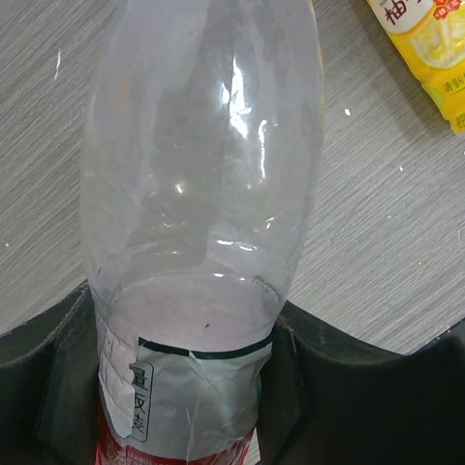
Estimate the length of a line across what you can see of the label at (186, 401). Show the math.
True size ≈ 4.2 cm
Opposite edges: (102, 401), (258, 401)
Apparent size = 258 - 102 = 156 px
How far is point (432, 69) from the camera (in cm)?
25.0
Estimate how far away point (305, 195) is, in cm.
30.7
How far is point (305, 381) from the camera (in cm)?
7.3
